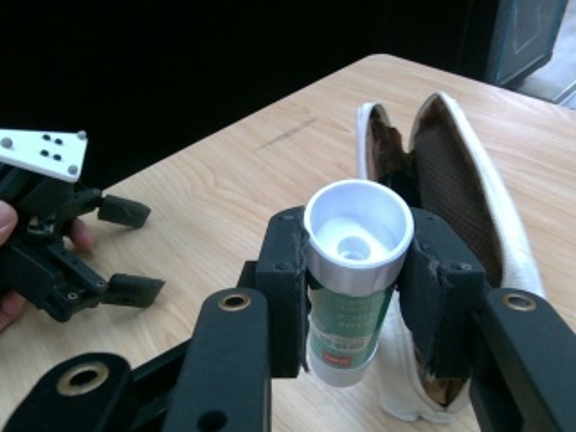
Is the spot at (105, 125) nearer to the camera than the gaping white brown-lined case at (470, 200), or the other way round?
The nearer one is the gaping white brown-lined case at (470, 200).
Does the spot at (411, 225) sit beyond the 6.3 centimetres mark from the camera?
yes
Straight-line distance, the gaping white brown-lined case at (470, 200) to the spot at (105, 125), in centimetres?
Roughly 90.8 centimetres in a straight line.
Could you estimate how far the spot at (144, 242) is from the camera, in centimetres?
Depth: 36.8 centimetres.
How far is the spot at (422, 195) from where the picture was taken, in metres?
0.274 metres or so.
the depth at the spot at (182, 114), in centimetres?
Somewhere near 105.0 centimetres.
